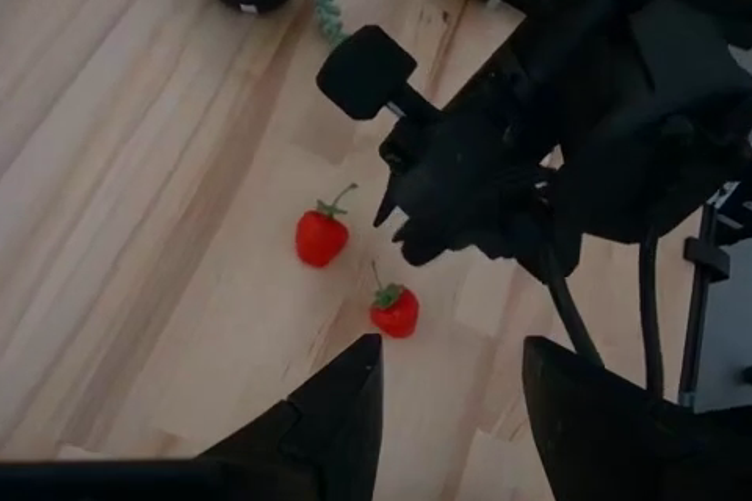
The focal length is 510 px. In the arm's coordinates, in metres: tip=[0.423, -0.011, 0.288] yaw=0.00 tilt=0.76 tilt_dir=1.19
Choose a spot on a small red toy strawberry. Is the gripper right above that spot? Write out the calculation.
Small red toy strawberry: pixel (321, 232)
Where the gripper would land: (289, 432)
Gap right in the image ≈ 0.008 m
Gap up in the image ≈ 0.145 m
Image right, in the arm's axes = (cos(yaw), sin(yaw)) = (cos(0.00), sin(0.00)) = (1.000, 0.000)
Image up, in the arm's axes = (-sin(yaw), cos(yaw)) = (0.000, 1.000)
Move = gap right · image right + gap up · image up = 0.008 · (1.000, 0.000) + 0.145 · (0.000, 1.000) = (0.008, 0.145) m
New position = tip + move = (0.423, -0.011) + (0.008, 0.145) = (0.431, 0.134) m
Length of the move = √(0.008² + 0.145²) = 0.145 m
Lined up (within 0.02 m)? 0.145 ≥ 0.02, so no
